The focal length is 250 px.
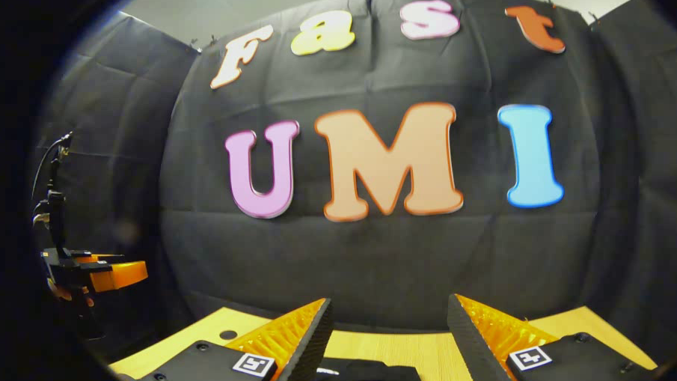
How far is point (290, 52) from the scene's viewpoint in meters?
0.723

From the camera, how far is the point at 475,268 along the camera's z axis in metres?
0.496

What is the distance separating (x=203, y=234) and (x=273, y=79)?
62.5 cm

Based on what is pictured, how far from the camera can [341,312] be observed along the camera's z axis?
0.599m

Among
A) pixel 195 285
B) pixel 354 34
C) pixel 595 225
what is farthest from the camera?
pixel 195 285

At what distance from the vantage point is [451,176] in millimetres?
534

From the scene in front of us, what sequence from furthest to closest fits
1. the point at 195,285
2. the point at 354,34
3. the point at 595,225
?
the point at 195,285, the point at 354,34, the point at 595,225

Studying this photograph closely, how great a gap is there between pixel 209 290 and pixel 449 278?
2.666ft

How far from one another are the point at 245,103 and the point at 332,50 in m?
0.337

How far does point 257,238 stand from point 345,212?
11.33 inches

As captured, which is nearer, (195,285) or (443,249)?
(443,249)

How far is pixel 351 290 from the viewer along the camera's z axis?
0.595 metres

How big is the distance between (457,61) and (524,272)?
0.669 m

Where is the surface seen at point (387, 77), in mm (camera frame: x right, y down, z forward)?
(120, -359, 609)

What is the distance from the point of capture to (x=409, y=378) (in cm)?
30.0

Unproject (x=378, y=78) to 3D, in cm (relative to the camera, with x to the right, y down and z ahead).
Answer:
(9.5, -35.5, 61.8)

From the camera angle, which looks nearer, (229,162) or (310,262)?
(310,262)

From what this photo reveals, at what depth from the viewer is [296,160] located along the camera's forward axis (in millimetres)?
671

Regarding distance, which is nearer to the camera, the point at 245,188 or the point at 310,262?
the point at 310,262

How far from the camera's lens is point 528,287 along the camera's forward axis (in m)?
0.440

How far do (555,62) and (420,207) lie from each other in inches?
27.62

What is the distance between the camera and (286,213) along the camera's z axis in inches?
26.30

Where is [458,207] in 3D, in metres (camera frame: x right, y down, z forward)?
(0.277, 0.040, 0.524)
